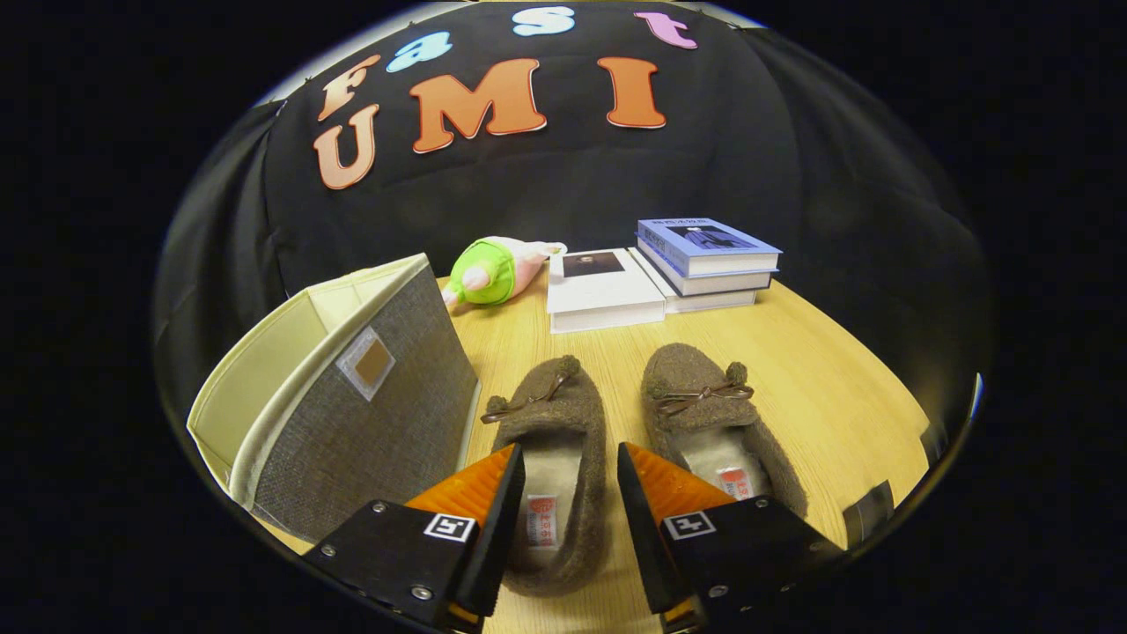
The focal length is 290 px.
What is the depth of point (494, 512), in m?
0.08
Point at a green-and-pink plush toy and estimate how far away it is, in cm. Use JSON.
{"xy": [498, 262], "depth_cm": 40.8}
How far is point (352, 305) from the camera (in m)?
0.24
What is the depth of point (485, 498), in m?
0.09
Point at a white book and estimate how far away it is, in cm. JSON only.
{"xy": [604, 296], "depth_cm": 39.1}
